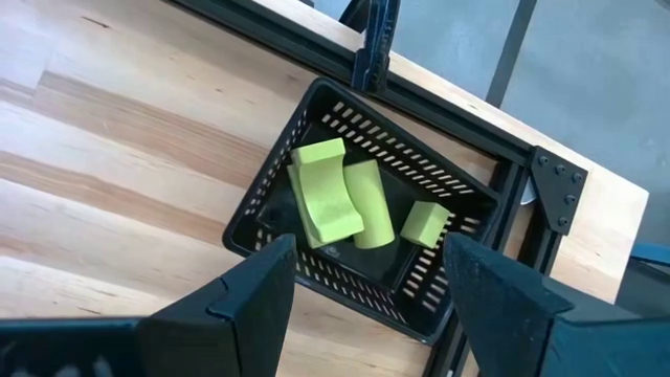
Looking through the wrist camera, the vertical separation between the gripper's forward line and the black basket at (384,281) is 10.8 centimetres down.
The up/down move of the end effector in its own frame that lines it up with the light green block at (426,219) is 5.4 centimetres down.
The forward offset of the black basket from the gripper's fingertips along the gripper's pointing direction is 13.2 centimetres.
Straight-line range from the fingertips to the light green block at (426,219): 15.4 centimetres.
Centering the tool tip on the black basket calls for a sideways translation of 2.4 centimetres right.
